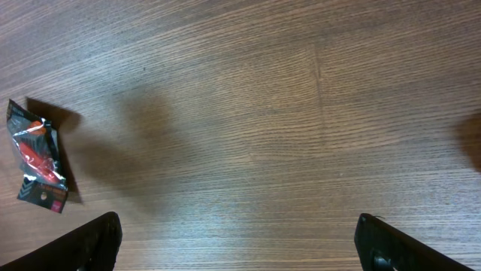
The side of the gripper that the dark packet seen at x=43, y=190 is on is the left.
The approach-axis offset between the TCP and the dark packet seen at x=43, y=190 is 0.19 meters.
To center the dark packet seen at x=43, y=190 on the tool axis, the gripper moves 0.27 meters left and 0.13 meters down.
